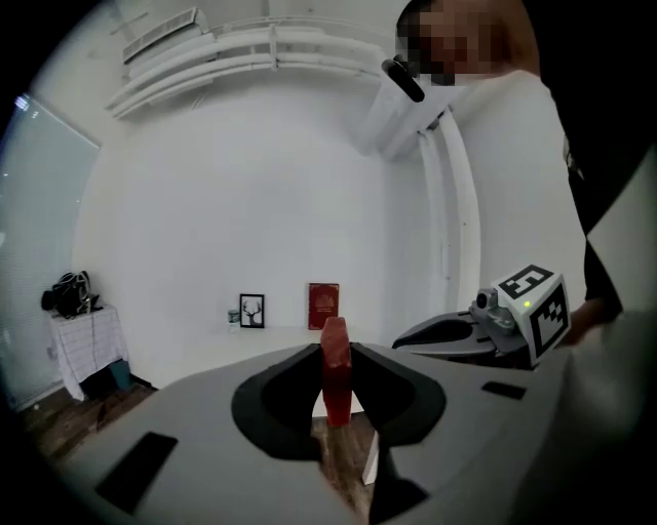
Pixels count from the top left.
range pixel (224, 319) to the red book seen at (323, 307) (centimeters):
63
the red book seen at (323, 307) distance from viewpoint (centimeters):
88
range offset pixel (299, 185) behind pixel (435, 217) (centimeters):
21
